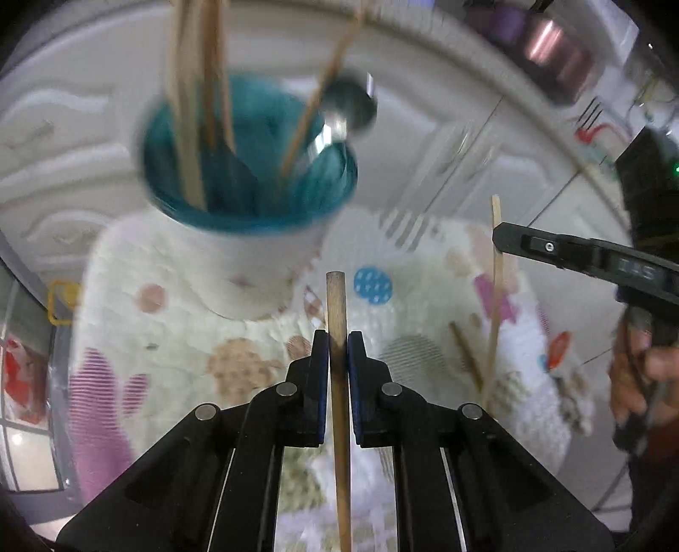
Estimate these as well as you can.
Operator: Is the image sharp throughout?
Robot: No, the background is blurry.
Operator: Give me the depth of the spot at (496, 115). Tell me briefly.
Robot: Somewhere near 302 millimetres.
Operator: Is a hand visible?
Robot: Yes, part of a hand is visible at the right edge.
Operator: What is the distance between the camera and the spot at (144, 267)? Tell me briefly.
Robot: Approximately 182 millimetres.
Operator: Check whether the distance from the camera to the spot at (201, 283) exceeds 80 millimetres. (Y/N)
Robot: Y
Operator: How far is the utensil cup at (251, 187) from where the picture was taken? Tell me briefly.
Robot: Somewhere near 160 millimetres.
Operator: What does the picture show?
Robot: A black gripper holds a thin wooden stick above a patterned cloth with a teal and white container of utensils, while another handheld gripper holds a stick at the right, in front of white cabinets.
